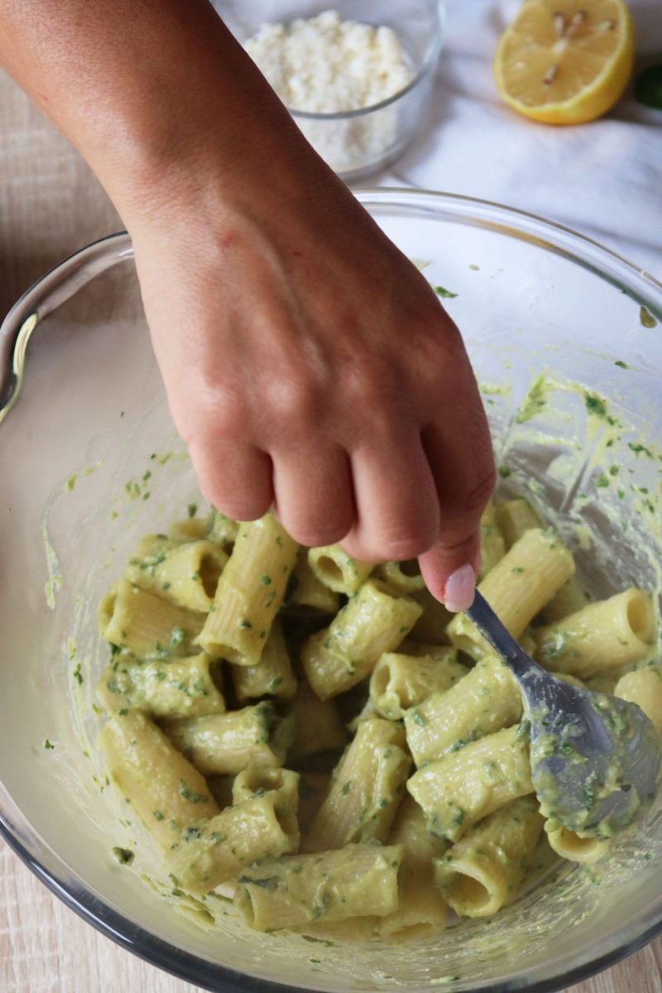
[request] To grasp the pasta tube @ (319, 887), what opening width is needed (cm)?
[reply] 1.8 centimeters
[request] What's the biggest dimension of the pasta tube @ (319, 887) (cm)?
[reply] 4.6 centimeters
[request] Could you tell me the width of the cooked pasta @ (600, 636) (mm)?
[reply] 22 millimeters
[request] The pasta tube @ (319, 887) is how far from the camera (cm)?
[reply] 42.9 centimeters
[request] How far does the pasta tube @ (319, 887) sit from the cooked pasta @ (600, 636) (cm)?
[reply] 11.6 centimeters
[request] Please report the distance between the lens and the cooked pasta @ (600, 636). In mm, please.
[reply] 473 millimeters
